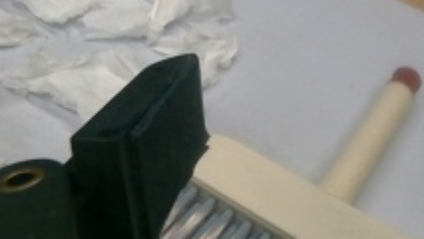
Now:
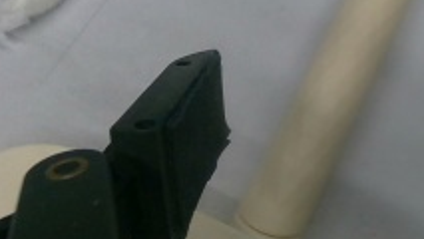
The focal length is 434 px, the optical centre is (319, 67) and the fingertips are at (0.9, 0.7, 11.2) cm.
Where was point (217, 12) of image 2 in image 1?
[291, 111]
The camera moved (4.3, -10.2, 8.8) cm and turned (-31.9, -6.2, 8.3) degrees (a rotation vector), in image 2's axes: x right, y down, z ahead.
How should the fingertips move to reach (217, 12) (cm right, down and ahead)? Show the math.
Same point in image 1: (291, 111)
Lens distortion: small
With the camera's turn undone = (291, 111) rotated by (31.9, 6.2, -8.3) degrees = (327, -144)
Shift in y = -144 - 12 = -156 px
Pixels from centre = -144 - 67 = -211 px
Depth = (focal length * move down - pixels from centre * move ahead) / shift = (434 * (-10.2) - (-211) * 8.8) / (-156) = (-4426.8 - (-1856.8)) / (-156) = -2570 / (-156) = 16.5 cm
Right of the camera = (x - centre x) * depth / focal length = (217 - 319) * 16.5 / 434 = -3.9 cm
Down from the camera = (y - centre y) * depth / focal length = (12 - 67) * 16.5 / 434 = -2.1 cm
From the fingertips = (right, down, depth) - fingertips = (-3.9, -2.1, 16.5) - (0.9, 0.7, 11.2) = (-4.8, -2.8, 5.3) cm
Is that point where the fingertips would close? no
